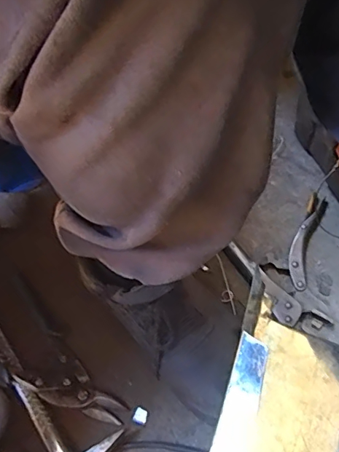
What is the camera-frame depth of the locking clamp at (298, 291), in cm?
60.9
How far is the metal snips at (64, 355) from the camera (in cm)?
56.0
